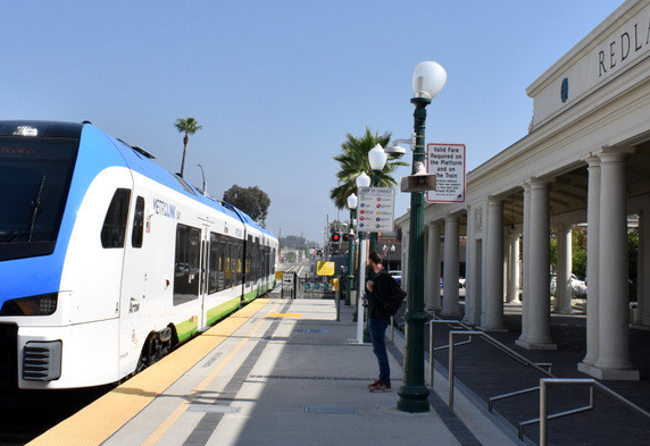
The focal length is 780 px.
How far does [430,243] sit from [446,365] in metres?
15.9

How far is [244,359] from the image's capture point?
43.0 ft

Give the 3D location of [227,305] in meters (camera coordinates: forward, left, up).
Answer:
(21.02, 2.57, -2.19)

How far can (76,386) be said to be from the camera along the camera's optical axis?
8.21 metres

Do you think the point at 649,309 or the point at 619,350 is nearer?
the point at 619,350

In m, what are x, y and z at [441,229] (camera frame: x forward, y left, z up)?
(33.18, -4.95, -0.28)

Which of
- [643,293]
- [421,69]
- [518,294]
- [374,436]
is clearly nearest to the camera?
[374,436]

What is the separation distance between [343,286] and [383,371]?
17.9 m

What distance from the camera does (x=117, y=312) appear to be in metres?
9.21

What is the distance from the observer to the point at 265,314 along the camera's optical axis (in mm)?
23777

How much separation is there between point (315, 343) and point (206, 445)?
30.6 feet

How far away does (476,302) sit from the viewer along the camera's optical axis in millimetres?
23199

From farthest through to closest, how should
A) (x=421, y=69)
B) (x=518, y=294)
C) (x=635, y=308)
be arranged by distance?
(x=518, y=294), (x=635, y=308), (x=421, y=69)

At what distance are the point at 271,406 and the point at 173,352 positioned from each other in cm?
436

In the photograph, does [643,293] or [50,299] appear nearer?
[50,299]

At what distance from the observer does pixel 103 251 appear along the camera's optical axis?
28.7 ft

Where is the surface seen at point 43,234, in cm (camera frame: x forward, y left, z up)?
(813, 288, -11)

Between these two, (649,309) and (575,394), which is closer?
(575,394)

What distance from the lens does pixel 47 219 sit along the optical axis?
8219mm

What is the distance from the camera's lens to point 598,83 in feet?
43.0

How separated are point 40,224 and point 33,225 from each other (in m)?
0.07

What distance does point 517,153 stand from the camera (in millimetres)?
16913

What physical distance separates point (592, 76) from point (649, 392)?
215 inches
